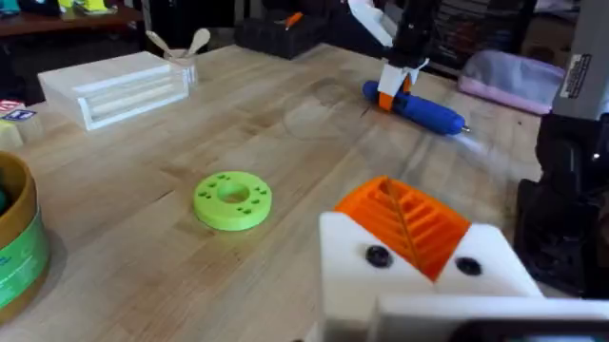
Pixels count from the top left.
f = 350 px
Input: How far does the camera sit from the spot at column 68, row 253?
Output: About 34.3 cm
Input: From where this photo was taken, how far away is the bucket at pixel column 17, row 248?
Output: About 26.4 cm
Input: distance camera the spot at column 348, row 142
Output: About 57.6 cm
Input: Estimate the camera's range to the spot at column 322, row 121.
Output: About 62.8 cm
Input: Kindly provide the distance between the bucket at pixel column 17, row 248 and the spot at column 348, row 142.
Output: About 44.3 cm
